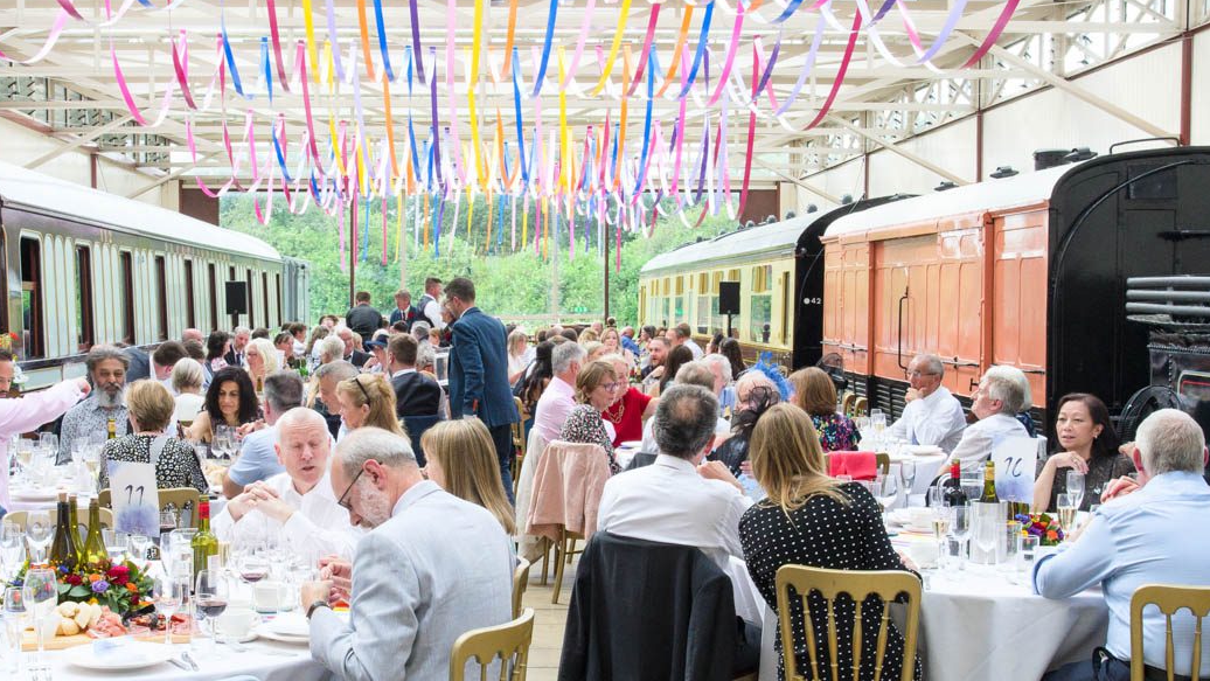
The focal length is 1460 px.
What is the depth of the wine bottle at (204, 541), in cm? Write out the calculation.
Endpoints: (204, 497), (204, 573)
Physical span ≈ 22.7 cm
Span in the image = 573 - 497 = 76 px
Distance = focal length × physical span / span in the image = 1460 × 22.7 / 76 = 436.1 cm
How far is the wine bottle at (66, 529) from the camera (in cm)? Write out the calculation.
Endpoints: (66, 494), (63, 573)
Physical span ≈ 24.2 cm
Span in the image = √((66 - 63)² + (573 - 494)²) = 79 px
Distance = focal length × physical span / span in the image = 1460 × 24.2 / 79 = 447.2 cm
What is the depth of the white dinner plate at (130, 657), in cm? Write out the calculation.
Endpoints: (67, 654), (179, 654)
Physical span ≈ 27.0 cm
Span in the image = 179 - 67 = 112 px
Distance = focal length × physical span / span in the image = 1460 × 27.0 / 112 = 352.0 cm
